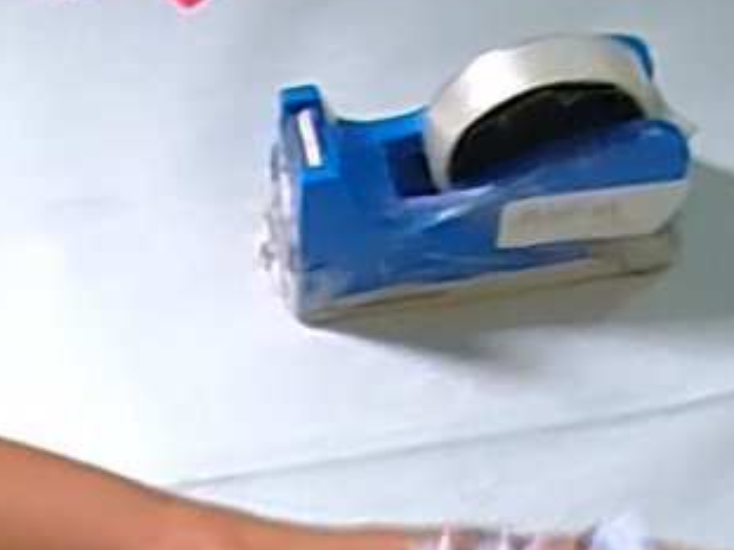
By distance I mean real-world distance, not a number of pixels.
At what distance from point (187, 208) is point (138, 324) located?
0.172ft

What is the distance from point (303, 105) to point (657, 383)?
176mm

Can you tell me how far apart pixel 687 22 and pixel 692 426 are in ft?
0.664

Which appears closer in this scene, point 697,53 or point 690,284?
point 690,284

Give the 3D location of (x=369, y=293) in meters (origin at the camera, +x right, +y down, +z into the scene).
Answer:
(0.001, 0.007, 0.540)

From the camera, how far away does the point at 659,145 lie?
50.2cm

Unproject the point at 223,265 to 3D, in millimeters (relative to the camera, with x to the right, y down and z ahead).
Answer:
(-58, -4, 562)

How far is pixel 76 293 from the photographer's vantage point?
56.4 centimetres

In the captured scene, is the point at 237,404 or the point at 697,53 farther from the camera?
the point at 697,53

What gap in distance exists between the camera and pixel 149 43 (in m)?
0.624

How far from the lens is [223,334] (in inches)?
21.65

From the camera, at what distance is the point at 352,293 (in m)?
0.538

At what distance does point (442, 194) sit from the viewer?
0.508m

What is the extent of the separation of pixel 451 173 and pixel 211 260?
11.5 centimetres

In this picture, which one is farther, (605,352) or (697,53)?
(697,53)

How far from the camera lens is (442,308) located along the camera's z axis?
0.547m

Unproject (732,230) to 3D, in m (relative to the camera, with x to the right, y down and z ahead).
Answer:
(0.155, -0.019, 0.567)

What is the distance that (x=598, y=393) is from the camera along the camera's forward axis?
529 mm

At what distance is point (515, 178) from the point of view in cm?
49.8

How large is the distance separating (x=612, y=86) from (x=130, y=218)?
213mm

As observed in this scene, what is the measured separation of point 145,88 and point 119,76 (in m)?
0.015
